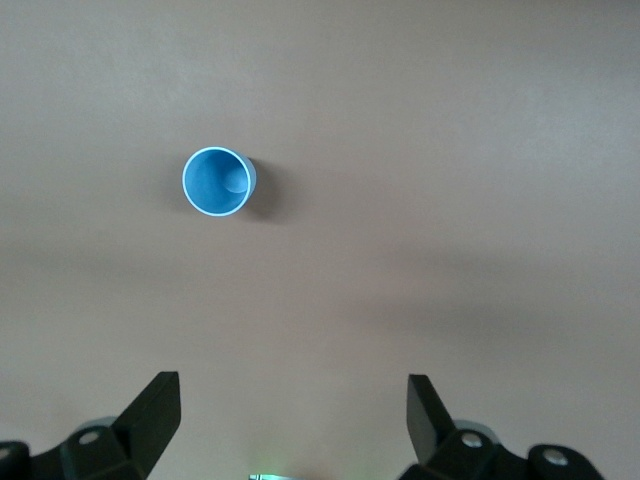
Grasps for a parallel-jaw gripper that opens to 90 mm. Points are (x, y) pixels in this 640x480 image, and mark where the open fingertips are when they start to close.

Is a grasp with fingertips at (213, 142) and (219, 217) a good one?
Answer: Yes

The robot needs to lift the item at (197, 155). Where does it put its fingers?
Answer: [[212, 143], [230, 217]]

